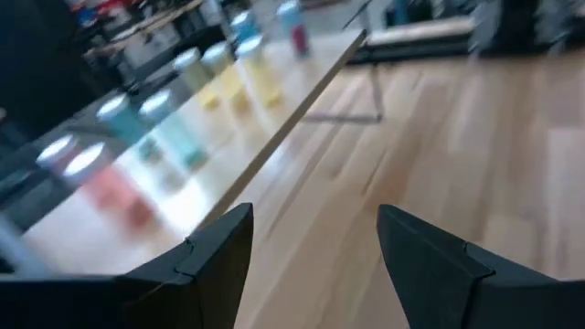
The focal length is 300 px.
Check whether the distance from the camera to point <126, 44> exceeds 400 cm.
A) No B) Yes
A) No
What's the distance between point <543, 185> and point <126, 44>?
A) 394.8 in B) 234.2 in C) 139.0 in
C) 139.0 in
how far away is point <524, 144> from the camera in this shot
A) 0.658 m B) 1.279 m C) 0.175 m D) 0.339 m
D) 0.339 m
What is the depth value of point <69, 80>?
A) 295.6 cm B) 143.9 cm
A) 295.6 cm
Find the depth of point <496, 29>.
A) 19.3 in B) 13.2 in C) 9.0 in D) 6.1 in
A) 19.3 in
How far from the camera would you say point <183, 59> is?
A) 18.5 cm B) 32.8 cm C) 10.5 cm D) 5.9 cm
B) 32.8 cm
